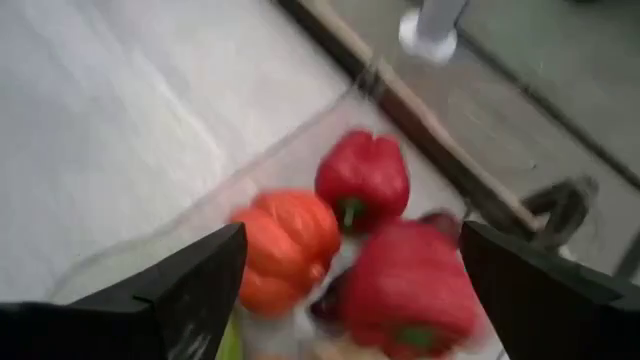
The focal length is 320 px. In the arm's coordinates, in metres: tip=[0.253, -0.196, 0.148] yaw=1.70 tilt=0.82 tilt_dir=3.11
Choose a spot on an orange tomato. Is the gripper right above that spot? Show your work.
Orange tomato: pixel (285, 245)
Going straight down, the gripper lands at: (314, 281)
Offset right in the image ~ -0.020 m
Offset up in the image ~ 0.018 m
Image right, in the arm's axes = (cos(yaw), sin(yaw)) = (cos(1.70), sin(1.70)) = (-0.129, 0.992)
Image up, in the arm's axes = (-sin(yaw), cos(yaw)) = (-0.992, -0.129)
Move = offset right * image right + offset up * image up = -0.020 * (-0.129, 0.992) + 0.018 * (-0.992, -0.129) = (-0.015, -0.022) m
New position = tip + move = (0.253, -0.196) + (-0.015, -0.022) = (0.238, -0.218) m
Distance to move = sqrt((-0.015)**2 + (-0.022)**2) = 0.027 m
Lined up (within 0.02 m)? 0.027 >= 0.02, so no
